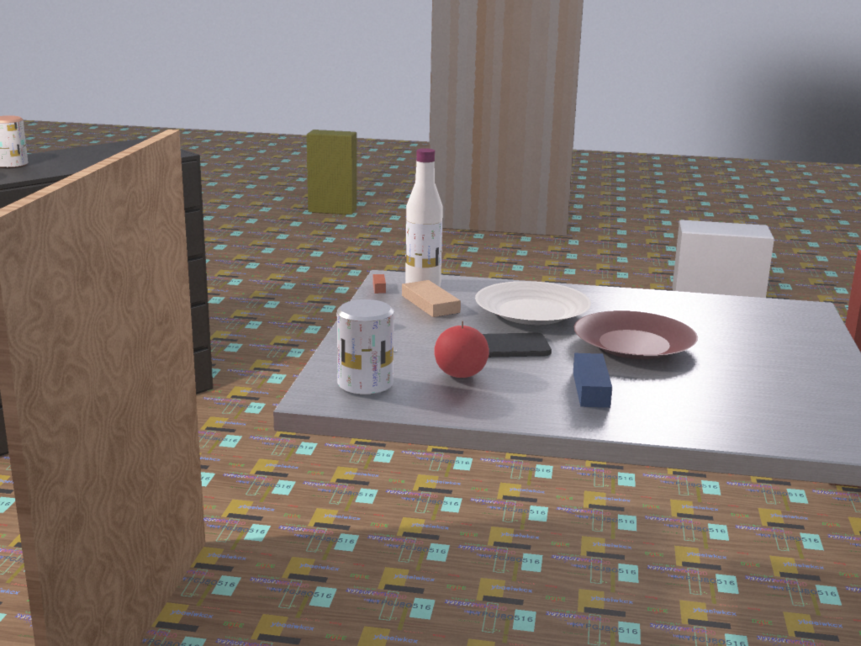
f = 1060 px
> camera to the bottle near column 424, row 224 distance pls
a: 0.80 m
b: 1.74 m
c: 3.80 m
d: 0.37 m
b
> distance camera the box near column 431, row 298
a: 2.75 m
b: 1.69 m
b
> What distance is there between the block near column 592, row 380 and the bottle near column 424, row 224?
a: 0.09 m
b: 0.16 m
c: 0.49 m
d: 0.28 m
c
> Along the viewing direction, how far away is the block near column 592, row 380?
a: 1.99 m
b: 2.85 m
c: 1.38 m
c
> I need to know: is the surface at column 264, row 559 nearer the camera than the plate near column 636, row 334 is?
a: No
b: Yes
a
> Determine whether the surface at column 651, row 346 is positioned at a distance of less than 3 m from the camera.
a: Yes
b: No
a
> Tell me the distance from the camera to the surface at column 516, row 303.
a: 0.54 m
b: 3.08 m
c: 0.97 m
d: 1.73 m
d
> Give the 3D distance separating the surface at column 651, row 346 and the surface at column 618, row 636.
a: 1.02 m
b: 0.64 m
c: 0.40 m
b
